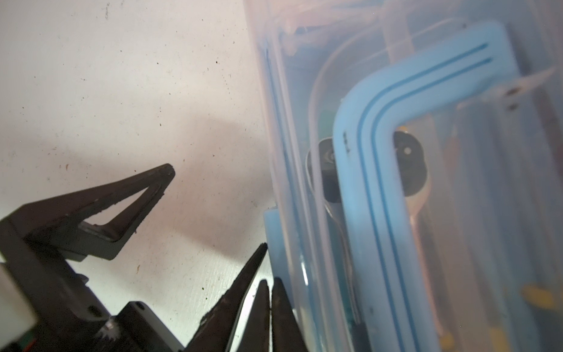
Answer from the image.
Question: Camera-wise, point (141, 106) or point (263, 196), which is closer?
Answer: Point (263, 196) is nearer.

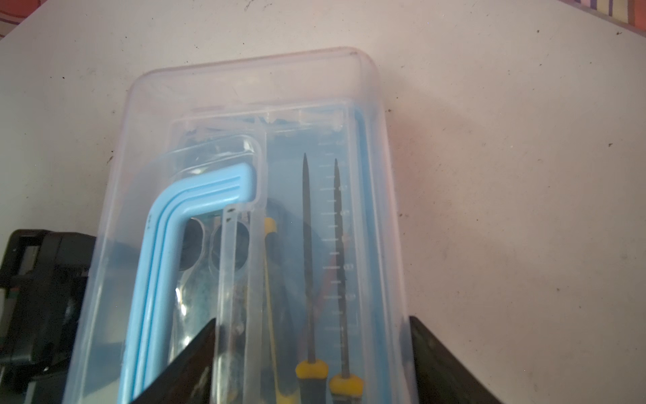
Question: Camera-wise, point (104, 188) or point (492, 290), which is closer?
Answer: Point (492, 290) is nearer.

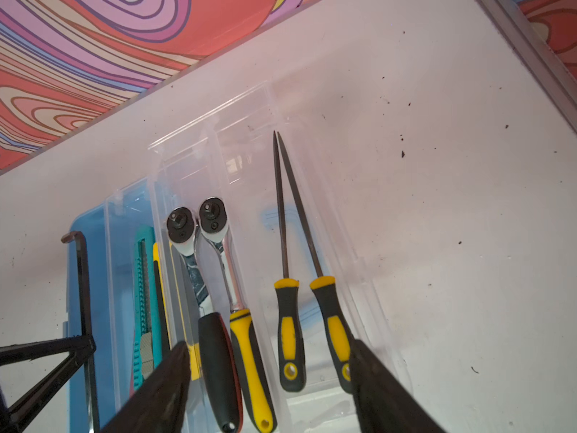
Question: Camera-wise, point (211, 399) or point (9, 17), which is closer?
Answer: Point (211, 399) is nearer.

